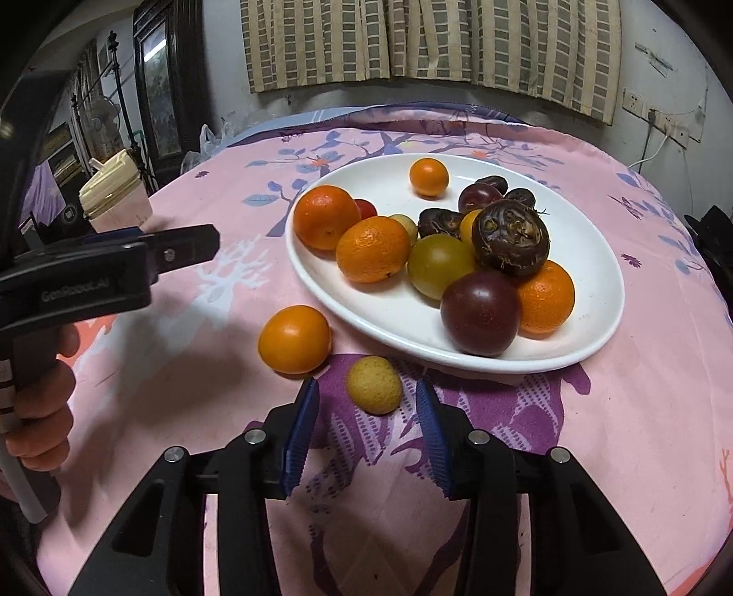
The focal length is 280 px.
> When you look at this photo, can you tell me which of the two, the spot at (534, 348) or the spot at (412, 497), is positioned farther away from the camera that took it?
the spot at (534, 348)
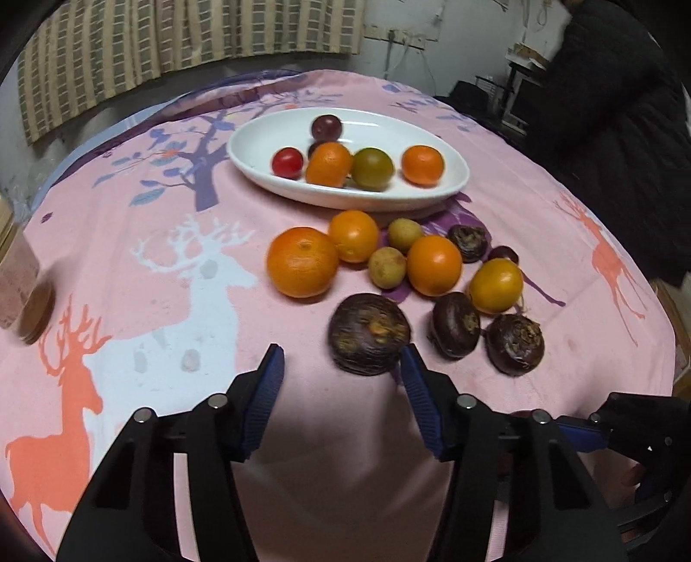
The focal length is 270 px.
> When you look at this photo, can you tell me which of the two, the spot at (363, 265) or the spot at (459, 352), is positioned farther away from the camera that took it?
the spot at (363, 265)
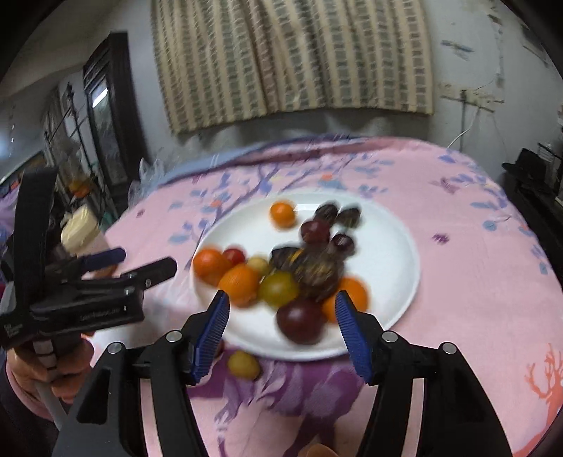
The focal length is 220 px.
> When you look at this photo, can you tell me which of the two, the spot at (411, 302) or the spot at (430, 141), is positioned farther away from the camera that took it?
the spot at (430, 141)
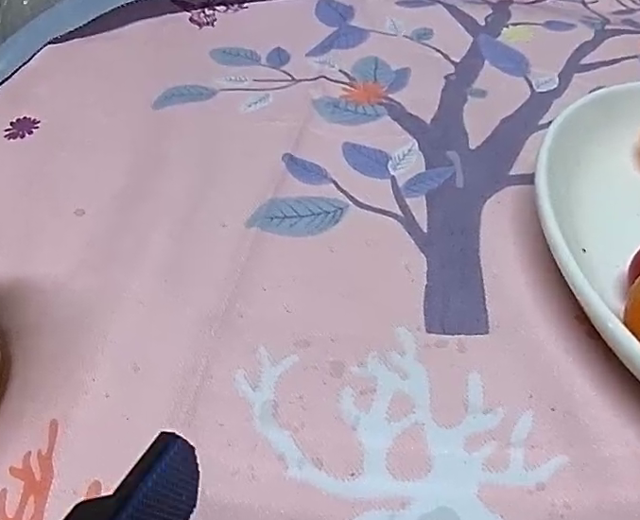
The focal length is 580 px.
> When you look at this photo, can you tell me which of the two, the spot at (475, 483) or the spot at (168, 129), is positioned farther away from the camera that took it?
the spot at (168, 129)
